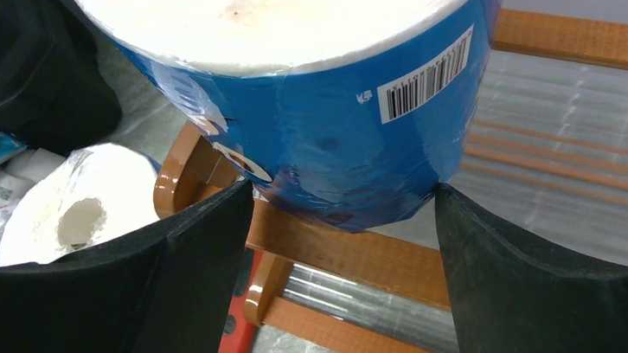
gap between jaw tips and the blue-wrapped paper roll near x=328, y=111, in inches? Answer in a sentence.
From the fingertips, the distance to the blue-wrapped paper roll near x=328, y=111 comes to 3.0 in.

